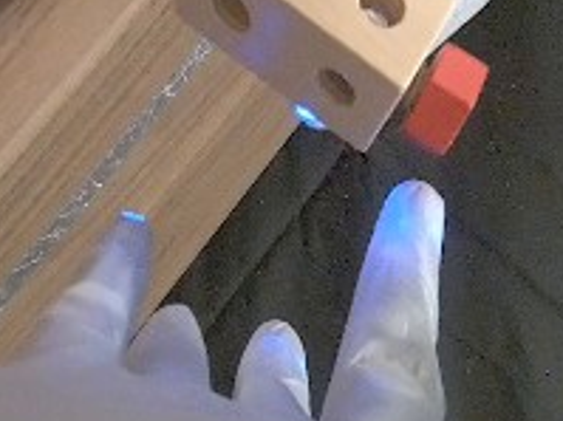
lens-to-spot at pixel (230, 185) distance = 59.2 centimetres
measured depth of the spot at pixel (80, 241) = 40.3 centimetres
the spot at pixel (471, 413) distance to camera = 59.7 centimetres
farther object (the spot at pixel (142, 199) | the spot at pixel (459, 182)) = The spot at pixel (459, 182)
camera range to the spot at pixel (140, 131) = 39.0 centimetres
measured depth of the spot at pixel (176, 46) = 37.2 centimetres
